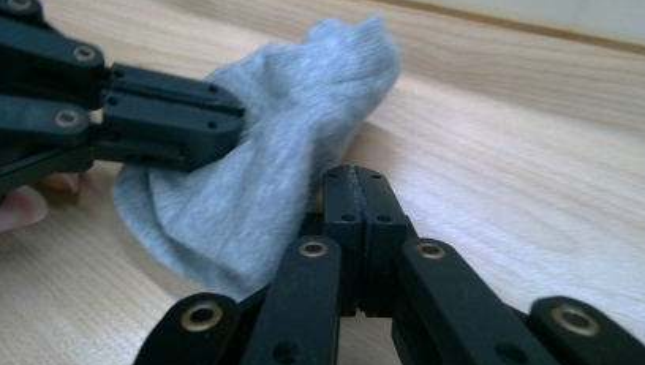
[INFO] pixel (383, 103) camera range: 13.6 centimetres
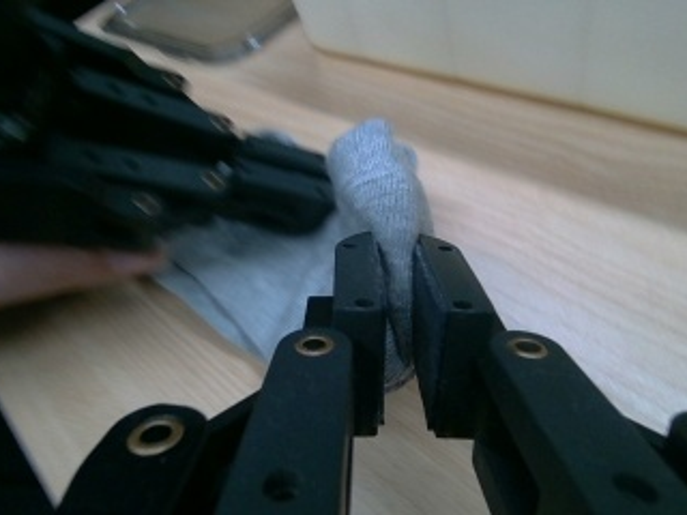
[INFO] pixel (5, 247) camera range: 13.7 centimetres
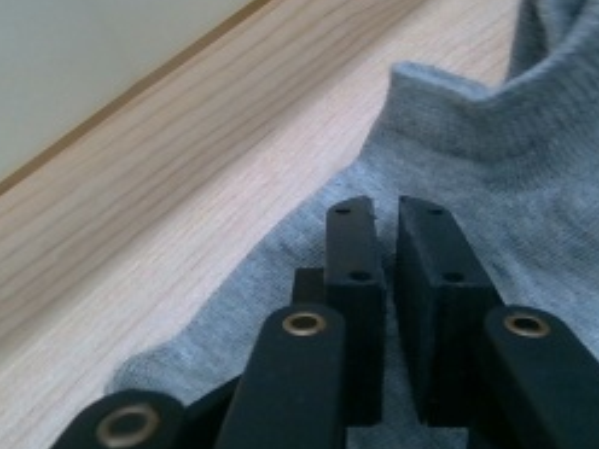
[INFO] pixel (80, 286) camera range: 12.7 centimetres
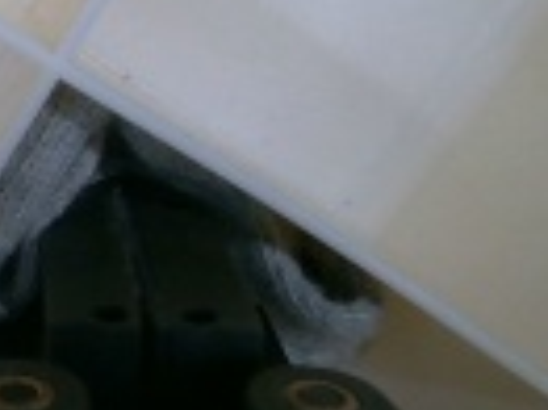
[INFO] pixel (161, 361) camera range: 7.7 centimetres
